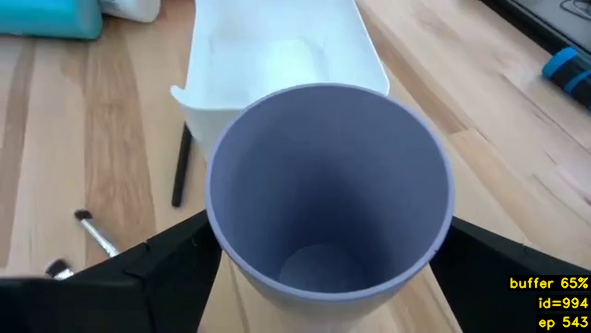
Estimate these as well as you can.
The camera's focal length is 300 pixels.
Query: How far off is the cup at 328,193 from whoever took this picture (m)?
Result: 0.149 m
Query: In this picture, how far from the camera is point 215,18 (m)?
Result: 0.298 m
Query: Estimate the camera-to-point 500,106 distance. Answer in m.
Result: 0.317 m
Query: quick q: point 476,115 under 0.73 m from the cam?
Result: Yes
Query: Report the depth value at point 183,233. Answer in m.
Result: 0.081 m
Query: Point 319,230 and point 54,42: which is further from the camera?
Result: Point 54,42
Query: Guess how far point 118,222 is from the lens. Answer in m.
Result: 0.212 m
